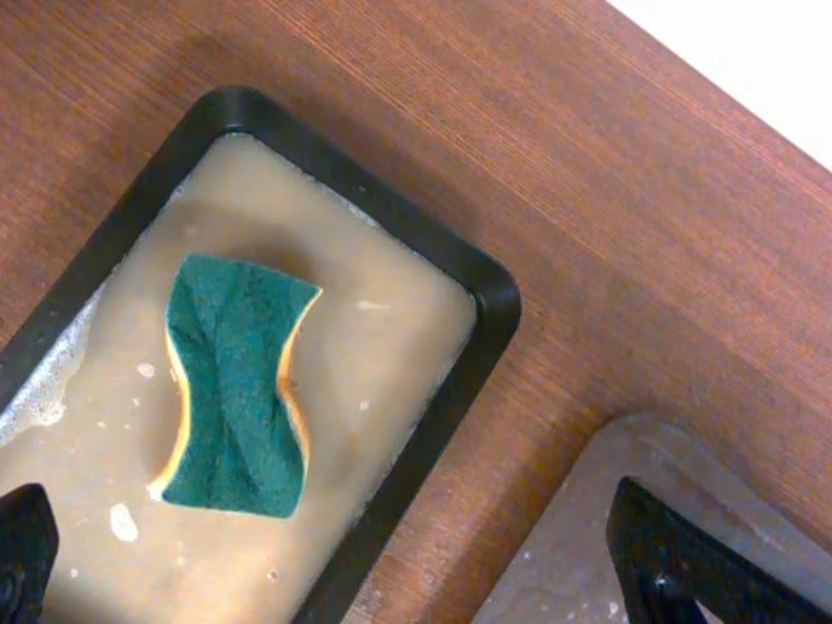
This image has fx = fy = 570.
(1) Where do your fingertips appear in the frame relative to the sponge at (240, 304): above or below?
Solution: Below.
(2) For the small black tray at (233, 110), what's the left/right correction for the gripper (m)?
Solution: Left: 0.051 meters.
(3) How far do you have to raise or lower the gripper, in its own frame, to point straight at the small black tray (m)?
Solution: Up: 0.040 meters.
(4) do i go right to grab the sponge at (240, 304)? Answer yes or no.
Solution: No.
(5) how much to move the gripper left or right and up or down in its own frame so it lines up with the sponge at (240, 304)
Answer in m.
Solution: Left: 0.044 meters, then down: 0.039 meters.
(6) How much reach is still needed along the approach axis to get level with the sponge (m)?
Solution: ~0.165 meters.
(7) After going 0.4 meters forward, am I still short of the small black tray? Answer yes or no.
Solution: No.
